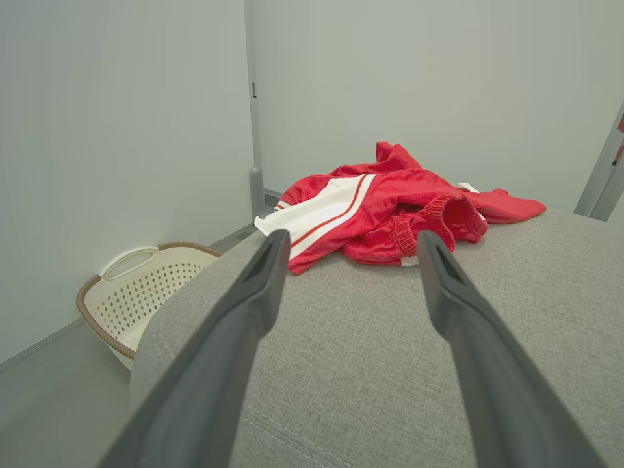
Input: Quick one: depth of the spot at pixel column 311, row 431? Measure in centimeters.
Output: The depth is 22.2 cm.
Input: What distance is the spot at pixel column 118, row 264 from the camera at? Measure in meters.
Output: 0.690 m, roughly.
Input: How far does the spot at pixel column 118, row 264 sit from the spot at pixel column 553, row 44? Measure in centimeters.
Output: Just about 103.0 cm.
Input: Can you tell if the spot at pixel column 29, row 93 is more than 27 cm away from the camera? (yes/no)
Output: yes
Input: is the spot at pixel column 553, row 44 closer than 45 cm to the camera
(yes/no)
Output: no
